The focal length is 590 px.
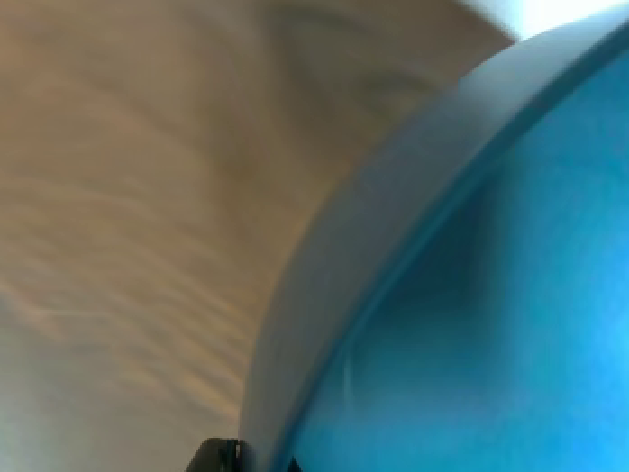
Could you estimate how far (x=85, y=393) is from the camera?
1.054 ft

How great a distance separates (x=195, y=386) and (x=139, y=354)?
39 millimetres

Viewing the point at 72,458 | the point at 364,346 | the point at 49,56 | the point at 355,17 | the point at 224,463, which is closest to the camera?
the point at 224,463

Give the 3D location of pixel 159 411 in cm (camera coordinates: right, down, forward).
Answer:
(-9.2, 10.5, 33.6)

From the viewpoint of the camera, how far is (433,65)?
0.443 meters

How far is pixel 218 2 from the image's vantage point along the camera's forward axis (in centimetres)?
38.7

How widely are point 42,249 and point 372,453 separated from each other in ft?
0.850

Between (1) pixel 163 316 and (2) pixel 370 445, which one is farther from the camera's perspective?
(1) pixel 163 316

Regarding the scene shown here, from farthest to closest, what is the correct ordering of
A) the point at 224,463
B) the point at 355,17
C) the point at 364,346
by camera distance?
the point at 355,17
the point at 364,346
the point at 224,463

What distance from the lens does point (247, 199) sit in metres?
0.376

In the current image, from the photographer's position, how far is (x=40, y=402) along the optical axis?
0.311m

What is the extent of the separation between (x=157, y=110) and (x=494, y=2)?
10.24 inches

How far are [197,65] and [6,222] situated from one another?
15.5 cm

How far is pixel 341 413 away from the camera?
128 mm

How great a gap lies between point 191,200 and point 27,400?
0.501 ft

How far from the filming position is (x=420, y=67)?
439 millimetres

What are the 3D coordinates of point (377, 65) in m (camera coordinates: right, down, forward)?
(0.042, -0.119, 0.425)

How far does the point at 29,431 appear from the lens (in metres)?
0.307

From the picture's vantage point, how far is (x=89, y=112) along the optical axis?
34.5 centimetres

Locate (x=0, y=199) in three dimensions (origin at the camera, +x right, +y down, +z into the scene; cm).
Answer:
(-18.2, -2.2, 31.8)

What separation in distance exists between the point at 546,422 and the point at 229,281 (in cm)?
24.3

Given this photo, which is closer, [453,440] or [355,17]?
[453,440]

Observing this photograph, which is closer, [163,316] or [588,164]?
[588,164]
